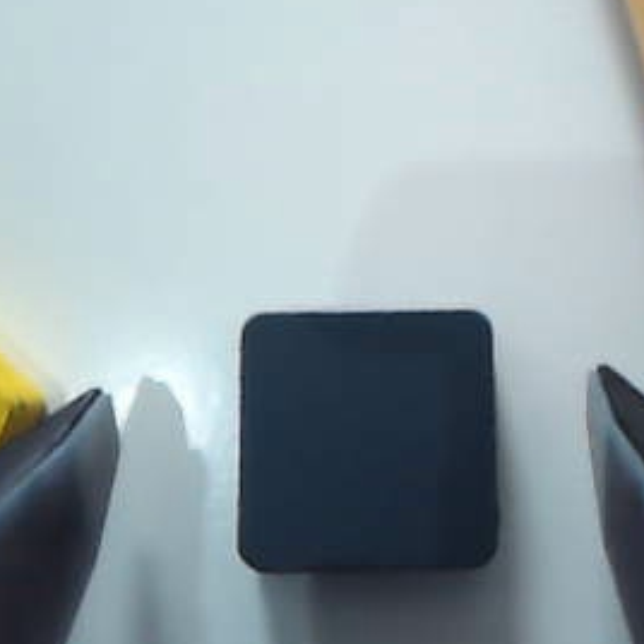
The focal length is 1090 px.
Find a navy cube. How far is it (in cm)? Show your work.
Location: (366, 438)
Opposite edges: (368, 311), (368, 573)
Size in the image = 573 − 311 = 262 px
Actual size ≈ 3.2 cm
Distance = focal length × actual size / size in the image = 1090 × 3.2 / 262 = 13.3 cm
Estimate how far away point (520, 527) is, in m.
0.143
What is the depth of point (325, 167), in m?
0.148
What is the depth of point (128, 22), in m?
0.152
